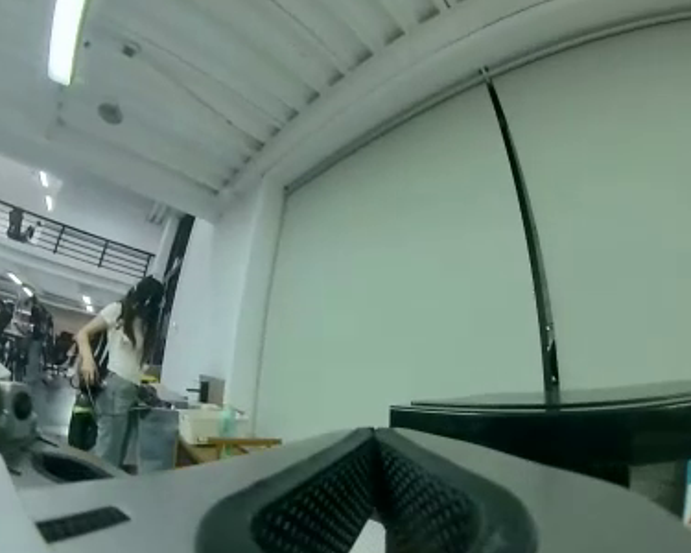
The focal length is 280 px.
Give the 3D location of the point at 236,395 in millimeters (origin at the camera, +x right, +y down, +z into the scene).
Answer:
(-748, 796, 1772)

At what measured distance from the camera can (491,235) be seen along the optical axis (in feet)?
3.17

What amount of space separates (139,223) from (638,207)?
8.23 metres

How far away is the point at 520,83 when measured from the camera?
3.382 feet

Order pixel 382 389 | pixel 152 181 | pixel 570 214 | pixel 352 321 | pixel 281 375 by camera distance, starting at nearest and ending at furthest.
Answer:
pixel 570 214 → pixel 382 389 → pixel 352 321 → pixel 281 375 → pixel 152 181

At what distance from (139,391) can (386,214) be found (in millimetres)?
1791

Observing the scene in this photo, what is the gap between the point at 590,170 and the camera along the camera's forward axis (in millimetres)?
746

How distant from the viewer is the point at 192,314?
2709 millimetres

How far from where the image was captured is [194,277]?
2981 millimetres

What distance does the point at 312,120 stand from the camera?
5.691ft

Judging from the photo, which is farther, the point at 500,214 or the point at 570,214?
the point at 500,214

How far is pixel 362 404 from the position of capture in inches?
46.52

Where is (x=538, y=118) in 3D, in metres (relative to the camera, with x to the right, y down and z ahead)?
(0.810, -0.691, 0.934)

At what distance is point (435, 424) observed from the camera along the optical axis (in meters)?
0.24

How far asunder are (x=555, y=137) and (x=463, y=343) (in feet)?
3.01

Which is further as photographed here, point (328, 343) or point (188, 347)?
point (188, 347)

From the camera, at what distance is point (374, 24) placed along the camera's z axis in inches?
49.47

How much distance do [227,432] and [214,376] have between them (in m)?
0.77

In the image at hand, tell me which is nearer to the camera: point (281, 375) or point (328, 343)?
point (328, 343)

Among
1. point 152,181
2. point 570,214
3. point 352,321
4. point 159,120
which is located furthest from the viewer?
point 152,181

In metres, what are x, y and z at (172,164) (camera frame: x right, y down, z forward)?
(-1.630, -1.029, 2.343)

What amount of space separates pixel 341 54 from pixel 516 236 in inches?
58.72

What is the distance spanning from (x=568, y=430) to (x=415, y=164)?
4.565 ft
